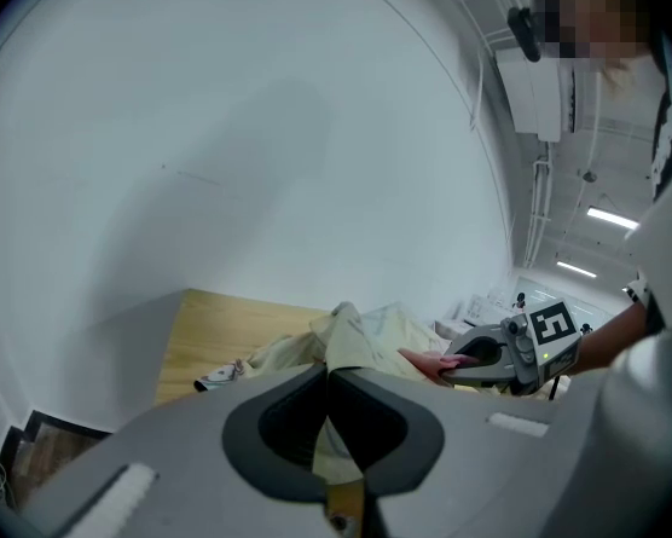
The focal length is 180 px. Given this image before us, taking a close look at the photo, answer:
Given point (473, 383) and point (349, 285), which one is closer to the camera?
point (473, 383)

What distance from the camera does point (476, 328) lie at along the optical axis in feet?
0.787

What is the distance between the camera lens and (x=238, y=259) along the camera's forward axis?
1.352 feet

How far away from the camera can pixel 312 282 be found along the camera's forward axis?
550 mm

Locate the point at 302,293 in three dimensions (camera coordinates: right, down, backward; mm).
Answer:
(-100, 73, -541)

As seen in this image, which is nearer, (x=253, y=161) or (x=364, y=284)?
(x=253, y=161)

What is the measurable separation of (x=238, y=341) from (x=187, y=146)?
1.356ft

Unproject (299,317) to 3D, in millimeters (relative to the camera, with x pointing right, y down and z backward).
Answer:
(-98, 129, -468)

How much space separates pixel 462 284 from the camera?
4.319 feet

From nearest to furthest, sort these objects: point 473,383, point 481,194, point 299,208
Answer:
point 473,383 → point 299,208 → point 481,194

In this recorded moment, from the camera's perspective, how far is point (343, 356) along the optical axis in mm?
105

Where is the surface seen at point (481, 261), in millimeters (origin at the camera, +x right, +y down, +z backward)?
(1404, -75, -1511)

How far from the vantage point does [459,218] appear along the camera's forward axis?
0.997 metres

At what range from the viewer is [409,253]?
78.0 cm

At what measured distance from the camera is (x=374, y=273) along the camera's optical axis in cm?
69.0

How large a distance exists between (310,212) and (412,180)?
1.556 feet

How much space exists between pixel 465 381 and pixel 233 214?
530mm

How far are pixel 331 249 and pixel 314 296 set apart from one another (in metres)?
0.158

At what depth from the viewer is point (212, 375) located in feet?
0.522

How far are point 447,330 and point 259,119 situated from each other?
125.0 centimetres

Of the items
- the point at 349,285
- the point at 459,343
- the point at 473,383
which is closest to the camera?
the point at 473,383

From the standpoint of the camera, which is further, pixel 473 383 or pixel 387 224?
pixel 387 224

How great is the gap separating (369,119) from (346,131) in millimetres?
115
